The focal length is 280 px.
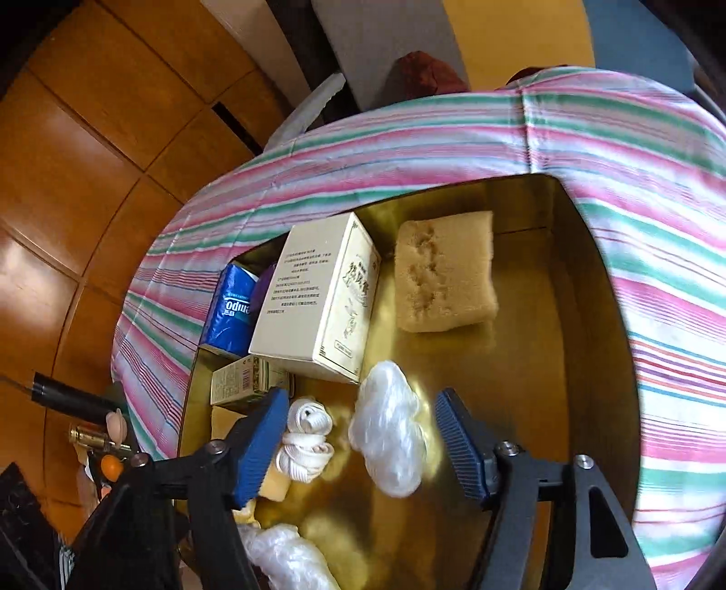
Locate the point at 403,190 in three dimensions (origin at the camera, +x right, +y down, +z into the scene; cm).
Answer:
(4.0, -11.8, 24.1)

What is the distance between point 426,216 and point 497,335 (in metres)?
0.09

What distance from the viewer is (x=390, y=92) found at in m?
0.64

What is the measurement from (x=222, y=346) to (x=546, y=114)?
402mm

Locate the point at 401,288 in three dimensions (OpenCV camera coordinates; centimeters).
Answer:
(2.4, -1.7, 15.9)

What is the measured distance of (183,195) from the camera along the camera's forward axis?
76.3cm

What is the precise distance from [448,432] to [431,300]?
0.07 metres

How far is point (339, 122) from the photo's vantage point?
0.35 meters

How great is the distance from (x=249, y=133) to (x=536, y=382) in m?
1.22

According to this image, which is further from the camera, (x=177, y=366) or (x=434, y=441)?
(x=177, y=366)

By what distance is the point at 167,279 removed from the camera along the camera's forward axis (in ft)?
1.49

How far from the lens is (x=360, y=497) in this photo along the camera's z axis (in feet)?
0.49

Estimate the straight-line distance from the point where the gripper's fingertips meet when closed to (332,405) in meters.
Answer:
0.06

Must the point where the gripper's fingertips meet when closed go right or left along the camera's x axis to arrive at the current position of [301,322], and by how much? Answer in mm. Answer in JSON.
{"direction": "left", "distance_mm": 32}

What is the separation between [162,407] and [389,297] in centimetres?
33.2

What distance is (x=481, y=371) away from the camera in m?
0.15

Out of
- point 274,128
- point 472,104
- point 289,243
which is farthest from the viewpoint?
point 274,128

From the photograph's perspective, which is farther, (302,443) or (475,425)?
(302,443)

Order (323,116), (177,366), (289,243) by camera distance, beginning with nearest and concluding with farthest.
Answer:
(289,243) → (177,366) → (323,116)

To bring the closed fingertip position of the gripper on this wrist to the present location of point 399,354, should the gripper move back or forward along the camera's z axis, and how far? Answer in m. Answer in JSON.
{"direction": "forward", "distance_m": 0.050}

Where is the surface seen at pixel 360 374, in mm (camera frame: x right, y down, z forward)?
(0, 37, 177)

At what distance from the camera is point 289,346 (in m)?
0.14

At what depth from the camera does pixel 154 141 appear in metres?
0.60

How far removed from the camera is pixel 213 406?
0.20 m

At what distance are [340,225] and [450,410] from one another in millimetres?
123

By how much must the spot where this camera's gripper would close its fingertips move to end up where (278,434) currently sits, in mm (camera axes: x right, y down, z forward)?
(-33, 9, -30)

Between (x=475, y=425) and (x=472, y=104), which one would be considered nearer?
(x=475, y=425)
